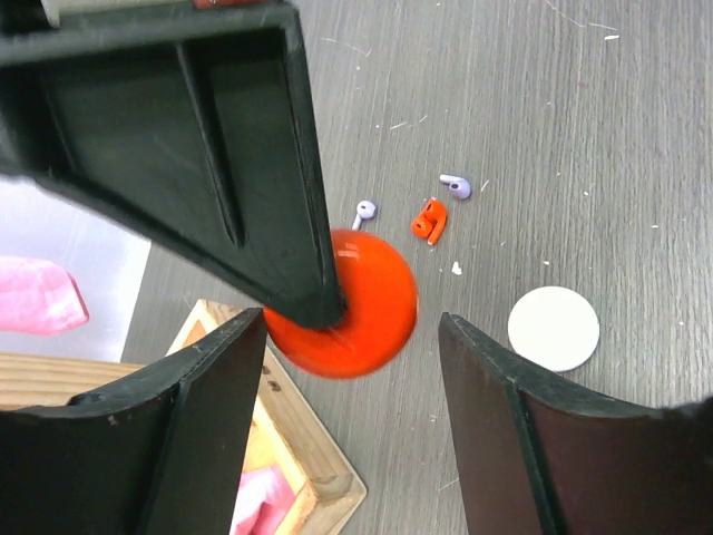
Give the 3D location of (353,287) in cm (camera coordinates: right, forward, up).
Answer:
(-0.1, 12.9, -0.5)

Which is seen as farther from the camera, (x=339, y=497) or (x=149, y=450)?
(x=339, y=497)

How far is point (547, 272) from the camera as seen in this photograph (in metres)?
0.274

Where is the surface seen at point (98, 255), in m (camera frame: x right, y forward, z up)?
(-0.373, 0.626, 0.020)

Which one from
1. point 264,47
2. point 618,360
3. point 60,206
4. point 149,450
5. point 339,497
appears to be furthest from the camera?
point 60,206

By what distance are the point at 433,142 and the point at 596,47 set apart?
12.8 centimetres

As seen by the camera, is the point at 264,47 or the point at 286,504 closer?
the point at 264,47

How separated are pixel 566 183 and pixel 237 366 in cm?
25.0

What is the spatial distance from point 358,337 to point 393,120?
1.011ft

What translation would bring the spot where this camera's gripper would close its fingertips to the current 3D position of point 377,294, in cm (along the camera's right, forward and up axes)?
(0.8, -1.9, 0.9)

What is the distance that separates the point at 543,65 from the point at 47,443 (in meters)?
0.358

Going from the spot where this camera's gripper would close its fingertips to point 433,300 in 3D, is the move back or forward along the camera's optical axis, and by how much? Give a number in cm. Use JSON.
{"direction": "forward", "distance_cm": 17.2}

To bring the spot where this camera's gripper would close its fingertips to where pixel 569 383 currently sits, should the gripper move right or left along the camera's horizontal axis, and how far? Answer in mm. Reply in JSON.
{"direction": "right", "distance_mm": 44}

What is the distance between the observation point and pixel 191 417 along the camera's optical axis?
8.2cm

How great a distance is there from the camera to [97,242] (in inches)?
24.62

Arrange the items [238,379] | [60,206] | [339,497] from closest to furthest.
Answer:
[238,379], [339,497], [60,206]

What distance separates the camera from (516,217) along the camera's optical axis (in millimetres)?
297

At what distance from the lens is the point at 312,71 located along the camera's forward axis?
1.648ft

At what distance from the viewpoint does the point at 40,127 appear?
9.0cm

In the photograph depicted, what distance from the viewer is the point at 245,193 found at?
107mm

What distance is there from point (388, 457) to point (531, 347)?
0.132 metres

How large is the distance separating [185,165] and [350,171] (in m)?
0.323

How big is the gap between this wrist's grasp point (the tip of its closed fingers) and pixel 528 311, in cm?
15.4

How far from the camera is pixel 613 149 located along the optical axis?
0.268 m

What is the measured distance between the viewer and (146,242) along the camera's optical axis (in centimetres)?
67.5

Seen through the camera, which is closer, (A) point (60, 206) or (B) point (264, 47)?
(B) point (264, 47)

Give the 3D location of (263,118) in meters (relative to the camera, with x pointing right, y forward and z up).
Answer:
(-0.021, 0.100, 0.035)
